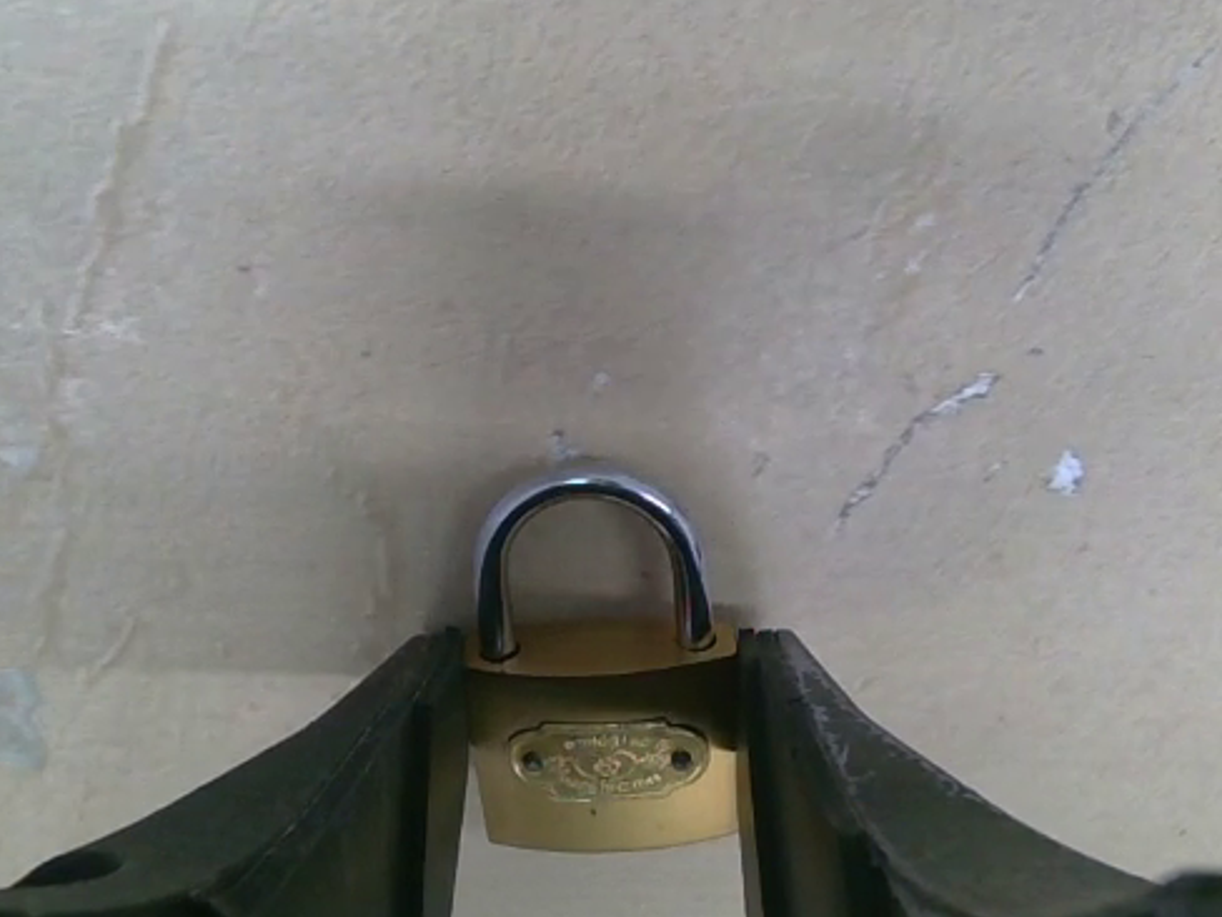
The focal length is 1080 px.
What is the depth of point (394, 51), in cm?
11.2
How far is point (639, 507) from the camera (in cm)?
14.0
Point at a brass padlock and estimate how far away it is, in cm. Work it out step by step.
Pixel: (602, 697)
Opposite edges: (594, 468), (608, 849)
Size in pixels = √((608 − 594)² + (849 − 468)²) = 381 px
Real size ≈ 5.2 cm
Distance from the camera = focal length × real size / size in pixels = 1080 × 5.2 / 381 = 14.7 cm
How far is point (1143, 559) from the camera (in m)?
0.16
